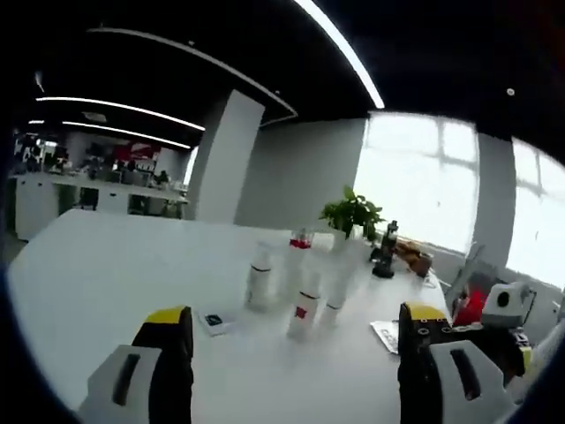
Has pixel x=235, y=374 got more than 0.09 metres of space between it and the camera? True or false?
true
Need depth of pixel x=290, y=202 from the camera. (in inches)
120.7
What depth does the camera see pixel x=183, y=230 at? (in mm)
703
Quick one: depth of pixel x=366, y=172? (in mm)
2262
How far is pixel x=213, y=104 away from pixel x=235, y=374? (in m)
3.633
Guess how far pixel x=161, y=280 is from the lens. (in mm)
296
